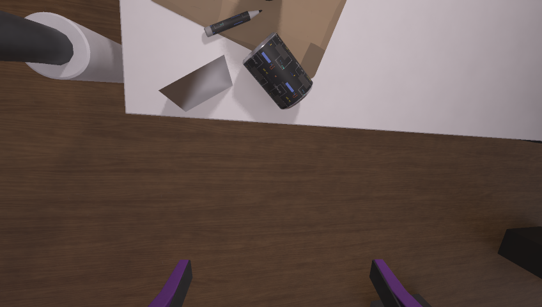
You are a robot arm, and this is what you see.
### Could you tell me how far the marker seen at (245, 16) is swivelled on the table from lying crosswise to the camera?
Around 22°

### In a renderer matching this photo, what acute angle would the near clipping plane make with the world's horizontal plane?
Around 21°

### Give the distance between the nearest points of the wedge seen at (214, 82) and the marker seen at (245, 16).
Around 4.3 centimeters

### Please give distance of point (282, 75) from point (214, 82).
Around 11.0 centimeters

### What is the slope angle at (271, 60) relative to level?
Around 9°

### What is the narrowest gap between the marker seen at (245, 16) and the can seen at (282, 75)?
Around 3.8 centimeters

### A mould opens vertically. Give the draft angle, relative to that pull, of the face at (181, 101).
Around 22°

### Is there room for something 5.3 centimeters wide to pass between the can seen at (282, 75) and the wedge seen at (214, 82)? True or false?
False

